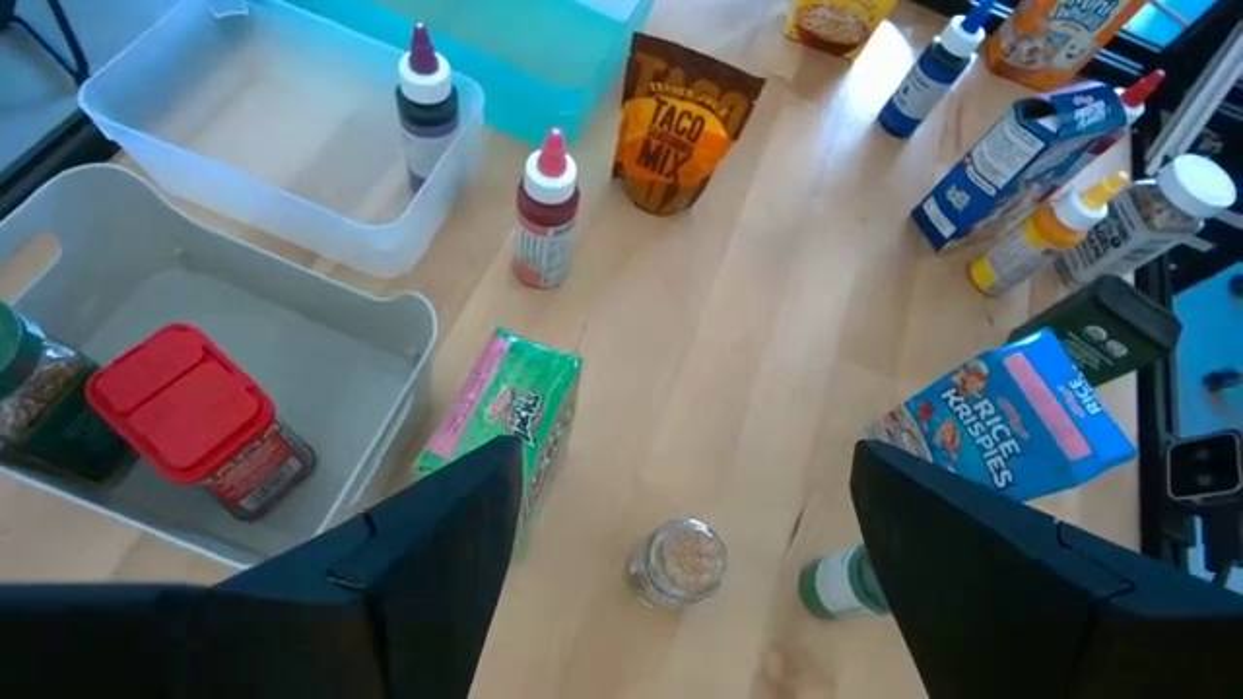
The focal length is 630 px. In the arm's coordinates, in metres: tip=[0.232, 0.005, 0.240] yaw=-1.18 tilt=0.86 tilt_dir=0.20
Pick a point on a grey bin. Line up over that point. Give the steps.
Grey bin: at (331, 342)
Going straight down, the gripper lands at: (542, 613)
Error right in the picture ≈ -0.134 m
Error up in the picture ≈ 0.143 m
Picture right, in the arm's axes = (cos(yaw), sin(yaw)) = (cos(-1.18), sin(-1.18)) = (0.381, -0.925)
Picture up, in the arm's axes = (-sin(yaw), cos(yaw)) = (0.925, 0.381)
Move = error right × picture right + error up × picture up = -0.134 × (0.381, -0.925) + 0.143 × (0.925, 0.381) = (0.081, 0.178) m
Target = tip + move = (0.232, 0.005) + (0.081, 0.178) = (0.313, 0.183) m
Distance to move = √(0.081² + 0.178²) = 0.196 m
Lined up before moving (within 0.02 m)? 0.196 ≥ 0.02, so no
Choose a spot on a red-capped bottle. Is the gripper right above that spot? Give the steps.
Red-capped bottle: at (550, 173)
Going straight down, the gripper lands at: (542, 613)
Error right in the picture ≈ -0.020 m
Error up in the picture ≈ 0.203 m
Picture right, in the arm's axes = (cos(yaw), sin(yaw)) = (cos(-1.18), sin(-1.18)) = (0.381, -0.925)
Picture up, in the arm's axes = (-sin(yaw), cos(yaw)) = (0.925, 0.381)
Move = error right × picture right + error up × picture up = -0.020 × (0.381, -0.925) + 0.203 × (0.925, 0.381) = (0.180, 0.096) m
Target = tip + move = (0.232, 0.005) + (0.180, 0.096) = (0.412, 0.101) m
Distance to move = √(0.180² + 0.096²) = 0.204 m
Lined up (within 0.02 m)? 0.204 ≥ 0.02, so no
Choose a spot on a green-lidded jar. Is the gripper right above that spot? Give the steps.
Green-lidded jar: at (839, 585)
Going straight down, the gripper lands at: (542, 613)
Error right in the picture ≈ 0.144 m
Error up in the picture ≈ 0.012 m
Picture right, in the arm's axes = (cos(yaw), sin(yaw)) = (cos(-1.18), sin(-1.18)) = (0.381, -0.925)
Picture up, in the arm's axes = (-sin(yaw), cos(yaw)) = (0.925, 0.381)
Move = error right × picture right + error up × picture up = 0.144 × (0.381, -0.925) + 0.012 × (0.925, 0.381) = (0.066, -0.129) m
Target = tip + move = (0.232, 0.005) + (0.066, -0.129) = (0.298, -0.124) m
Distance to move = √(0.066² + (-0.129)²) = 0.145 m
Lined up (within 0.02 m)? 0.145 ≥ 0.02, so no
